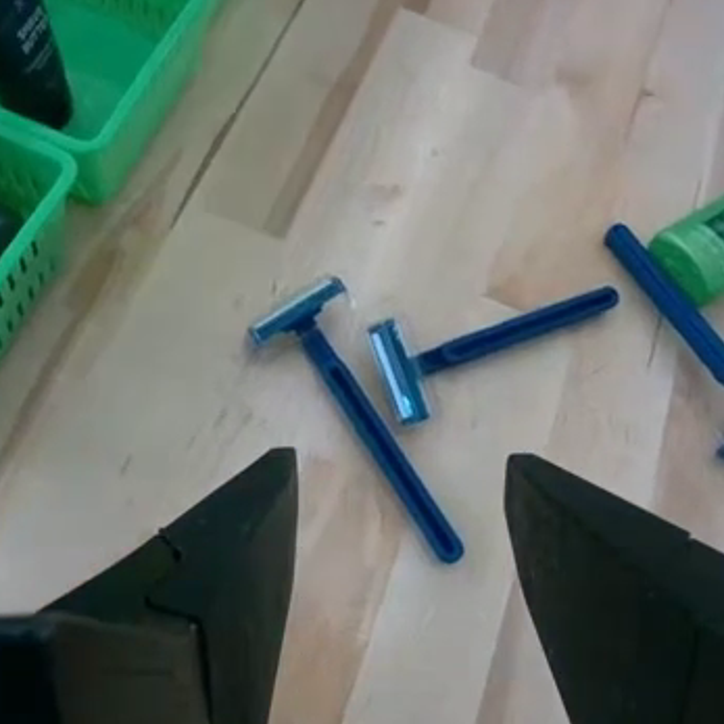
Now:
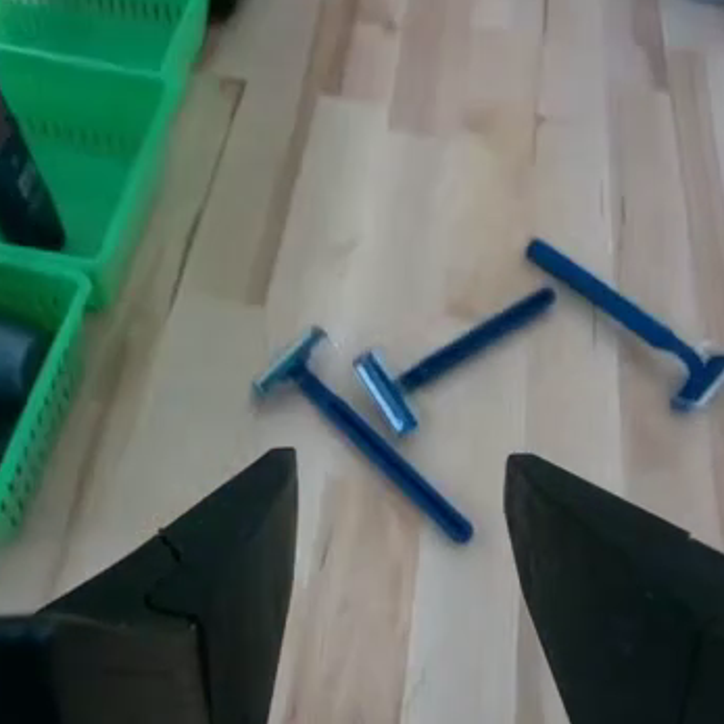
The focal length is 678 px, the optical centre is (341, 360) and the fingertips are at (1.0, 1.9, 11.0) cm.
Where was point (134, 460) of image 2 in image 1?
[96, 386]
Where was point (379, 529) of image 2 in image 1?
[357, 525]
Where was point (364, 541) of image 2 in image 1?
[336, 534]
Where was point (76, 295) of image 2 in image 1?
[58, 179]
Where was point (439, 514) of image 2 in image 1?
[428, 524]
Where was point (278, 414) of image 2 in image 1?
[271, 369]
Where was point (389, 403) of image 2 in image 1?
[399, 384]
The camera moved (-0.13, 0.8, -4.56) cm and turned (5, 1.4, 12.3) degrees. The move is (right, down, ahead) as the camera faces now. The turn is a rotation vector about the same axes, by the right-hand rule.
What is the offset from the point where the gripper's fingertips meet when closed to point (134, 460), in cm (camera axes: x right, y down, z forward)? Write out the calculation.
In image 1: (96, 386)
Lens distortion: small
Without the rotation = (96, 386) rotated by (-5, -1.4, -12.3) degrees = (92, 500)
Disparity in x = 92 - 134 = -42 px
Pixels from centre = 92 - 341 = -249 px
Depth = (focal length · move right - pixels from centre · move ahead) / disparity = (678 · (-0.13) - (-249) · (-4.56)) / (-42) = (-88.14 - 1135.44) / (-42) = -1223.58 / (-42) = 29.1 cm
Right of the camera = (x - centre x) · depth / focal length = (134 - 341) · 29.1 / 678 = -8.9 cm
Down from the camera = (y - centre y) · depth / focal length = (460 - 360) · 29.1 / 678 = 4.3 cm
Offset = (right, down, depth) - fingertips = (-8.9, 4.3, 29.1) - (1.0, 1.9, 11.0) = (-9.9, 2.4, 18.1) cm
Is that point where the fingertips would close? no
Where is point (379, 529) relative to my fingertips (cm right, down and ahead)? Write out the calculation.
In image 1: (357, 525)
Lens distortion: small
Without the rotation = (357, 525) rotated by (-5, -1.4, -12.3) degrees = (383, 583)
Disparity in y = 583 - 529 = 54 px
Pixels from centre = 583 - 360 = 223 px
Depth = (focal length · move down - pixels from centre · move ahead) / disparity = (678 · 0.8 - 223 · (-4.56)) / 54 = (542.4 - (-1016.88)) / 54 = 1559.28 / 54 = 28.9 cm
Right of the camera = (x - centre x) · depth / focal length = (379 - 341) · 28.9 / 678 = 1.6 cm
Down from the camera = (y - centre y) · depth / focal length = (529 - 360) · 28.9 / 678 = 7.2 cm
Offset = (right, down, depth) - fingertips = (1.6, 7.2, 28.9) - (1.0, 1.9, 11.0) = (0.6, 5.3, 17.9) cm
Is that point where the fingertips would close? no
